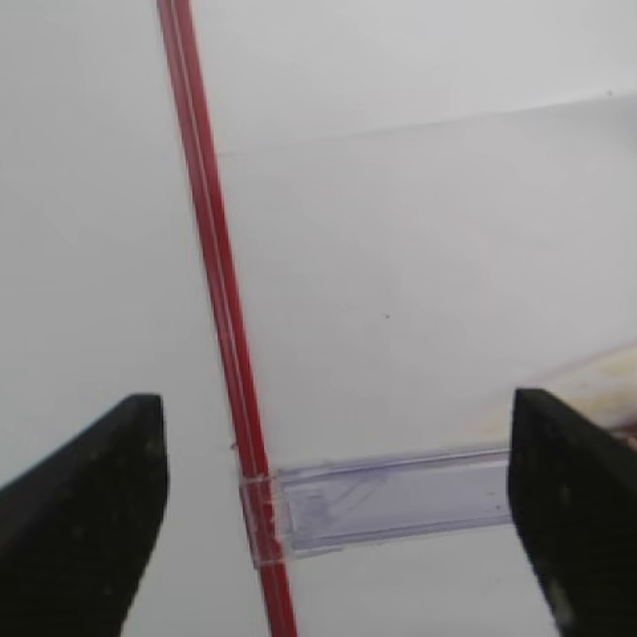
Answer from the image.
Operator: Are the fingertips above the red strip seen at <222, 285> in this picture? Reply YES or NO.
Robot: NO
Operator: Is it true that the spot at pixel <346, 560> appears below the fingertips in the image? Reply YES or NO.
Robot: YES
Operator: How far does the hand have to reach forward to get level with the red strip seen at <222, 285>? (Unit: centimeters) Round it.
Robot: 12 cm
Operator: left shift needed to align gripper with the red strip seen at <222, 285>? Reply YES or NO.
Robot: YES
